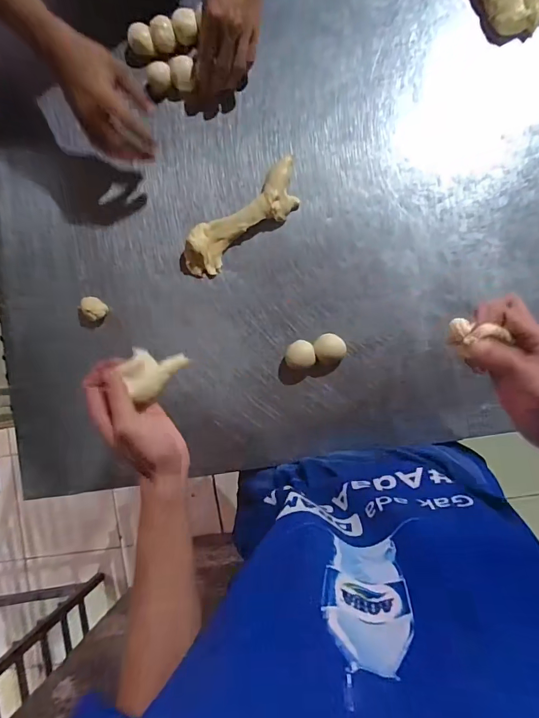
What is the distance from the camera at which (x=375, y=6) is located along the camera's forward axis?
0.581 m

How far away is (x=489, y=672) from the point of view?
0.184 metres

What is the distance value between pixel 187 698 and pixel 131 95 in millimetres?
638

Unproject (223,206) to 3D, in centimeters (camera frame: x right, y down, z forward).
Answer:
(-7.0, -23.1, 59.6)

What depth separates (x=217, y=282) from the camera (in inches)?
23.36

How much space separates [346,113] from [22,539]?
186.0 cm

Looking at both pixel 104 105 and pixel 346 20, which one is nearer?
pixel 104 105

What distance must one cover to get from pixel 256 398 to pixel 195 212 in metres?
0.298

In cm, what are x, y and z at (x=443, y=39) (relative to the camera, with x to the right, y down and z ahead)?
(24.8, -45.6, 56.2)

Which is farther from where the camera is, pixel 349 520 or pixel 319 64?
pixel 319 64

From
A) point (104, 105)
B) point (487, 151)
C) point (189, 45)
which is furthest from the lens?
point (189, 45)

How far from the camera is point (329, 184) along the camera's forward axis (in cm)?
57.5

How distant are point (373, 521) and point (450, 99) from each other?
579 millimetres

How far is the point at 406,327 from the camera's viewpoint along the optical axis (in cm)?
54.0

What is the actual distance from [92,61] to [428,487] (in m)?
0.610

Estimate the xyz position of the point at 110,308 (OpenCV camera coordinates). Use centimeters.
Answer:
(-24.4, -7.8, 60.4)

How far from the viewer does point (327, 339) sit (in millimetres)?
548

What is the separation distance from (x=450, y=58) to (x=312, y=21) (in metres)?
0.209

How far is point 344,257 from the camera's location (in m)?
0.564

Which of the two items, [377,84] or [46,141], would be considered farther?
[46,141]

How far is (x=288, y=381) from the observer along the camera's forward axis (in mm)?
568

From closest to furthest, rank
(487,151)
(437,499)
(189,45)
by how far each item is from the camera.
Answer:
(437,499) → (487,151) → (189,45)

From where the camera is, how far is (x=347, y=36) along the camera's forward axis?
584mm
